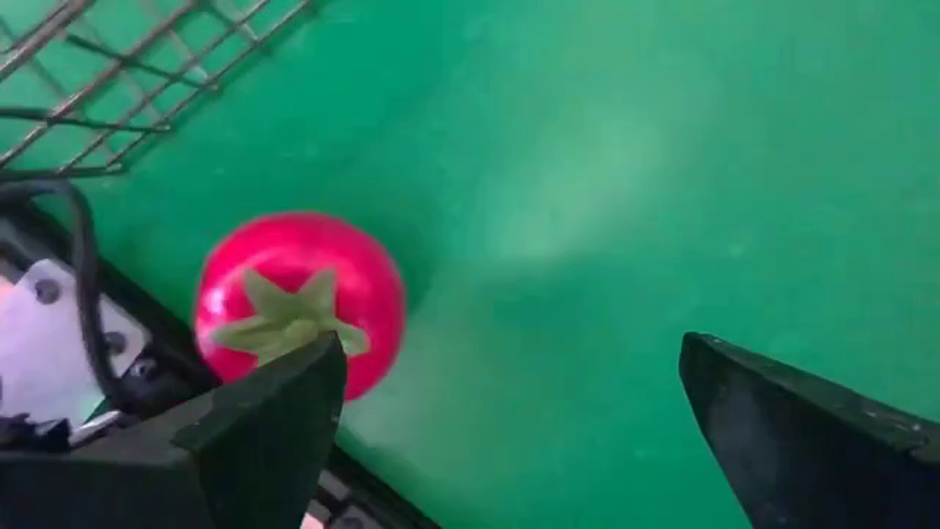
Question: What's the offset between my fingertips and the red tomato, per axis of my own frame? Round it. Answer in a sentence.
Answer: Getting the fingertips onto the red tomato requires moving 0.07 metres to the left, 0.01 metres up and 0.04 metres forward.

